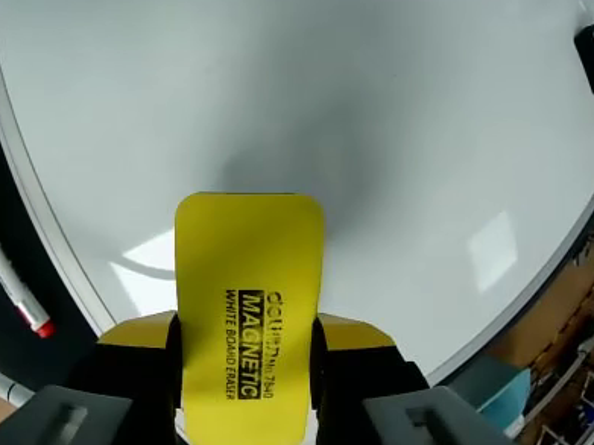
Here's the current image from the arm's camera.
> The spot at <477, 123> vs the yellow eraser at <248, 318>: is the first one farther from the camera? (Y/N)
Y
> quick check: the spot at <330, 12> or the spot at <134, 29> closer to cam?
spot at <134, 29>
> I'd like to know which is nearer the camera: the spot at <198, 217> or the spot at <202, 31>.
spot at <198, 217>
> Straight-line distance, the yellow eraser at <248, 318> to the spot at <134, 29> (mm)? Number only.
163
> How far back from the lens is the spot at <336, 134> (mm)? Number only.
173
> what depth is the spot at <287, 0> at
Answer in mm. Number only.
155
> Say how far the spot at <477, 123> is from the spot at <202, 31>. Answer in mm. Number only.
190
